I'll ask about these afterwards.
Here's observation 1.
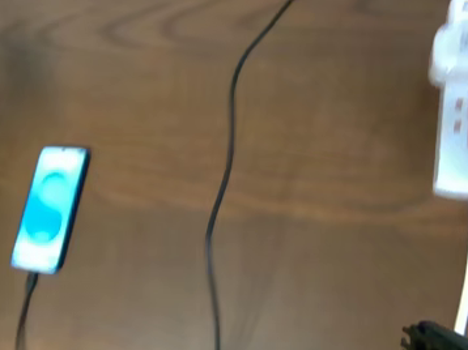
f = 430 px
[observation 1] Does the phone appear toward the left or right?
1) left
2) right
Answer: 1)
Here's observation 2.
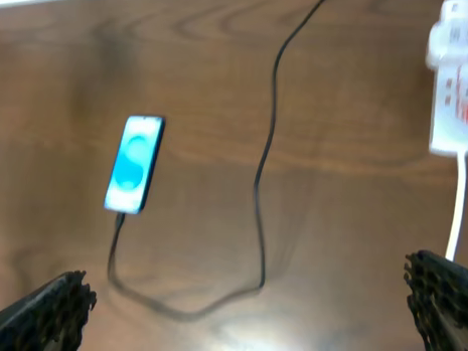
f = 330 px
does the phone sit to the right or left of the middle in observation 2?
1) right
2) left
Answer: 2)
